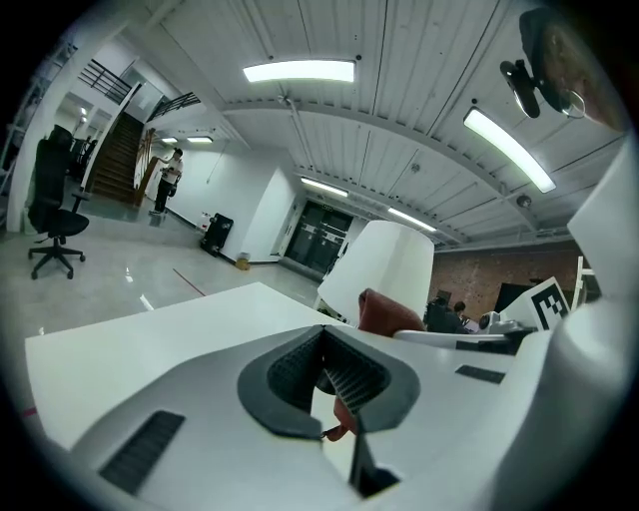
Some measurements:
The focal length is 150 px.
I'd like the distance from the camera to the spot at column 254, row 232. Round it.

about 3.2 m

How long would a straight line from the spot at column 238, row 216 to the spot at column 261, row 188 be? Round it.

about 0.8 m

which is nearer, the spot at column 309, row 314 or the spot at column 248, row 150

the spot at column 309, row 314

